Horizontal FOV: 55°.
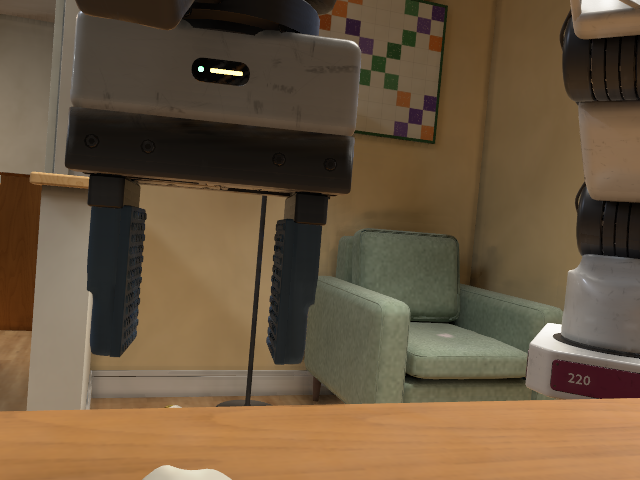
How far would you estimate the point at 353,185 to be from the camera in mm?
3028

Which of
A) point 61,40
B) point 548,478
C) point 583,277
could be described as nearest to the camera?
point 548,478

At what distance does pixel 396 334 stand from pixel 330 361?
0.50 metres

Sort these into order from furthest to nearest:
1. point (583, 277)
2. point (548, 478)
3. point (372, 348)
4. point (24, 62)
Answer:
point (24, 62) → point (372, 348) → point (583, 277) → point (548, 478)

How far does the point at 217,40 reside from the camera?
203 millimetres

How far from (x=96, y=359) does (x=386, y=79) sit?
6.196 ft

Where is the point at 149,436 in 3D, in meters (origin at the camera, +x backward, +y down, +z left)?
(-0.323, 0.104, 0.090)

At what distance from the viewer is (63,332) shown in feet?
4.83

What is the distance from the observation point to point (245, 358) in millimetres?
2908

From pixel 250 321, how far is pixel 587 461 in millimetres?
2620

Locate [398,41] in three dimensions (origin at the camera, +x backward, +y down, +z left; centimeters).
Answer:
(-302.9, -98.3, -38.9)

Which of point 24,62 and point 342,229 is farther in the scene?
point 24,62

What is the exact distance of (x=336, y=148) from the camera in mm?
211

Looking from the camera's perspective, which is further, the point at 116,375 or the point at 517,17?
the point at 517,17

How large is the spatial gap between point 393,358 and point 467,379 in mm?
387

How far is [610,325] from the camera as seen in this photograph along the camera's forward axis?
1030 millimetres

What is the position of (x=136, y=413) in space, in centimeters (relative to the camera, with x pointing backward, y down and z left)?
(-35.6, 10.1, 10.7)

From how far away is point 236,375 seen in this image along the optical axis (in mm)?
2891

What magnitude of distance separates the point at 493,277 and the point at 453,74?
106.5 cm

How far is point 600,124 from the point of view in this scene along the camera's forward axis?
0.93m

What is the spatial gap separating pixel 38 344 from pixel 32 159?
578.3 centimetres

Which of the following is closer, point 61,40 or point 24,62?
point 61,40

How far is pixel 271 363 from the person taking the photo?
2.95 meters
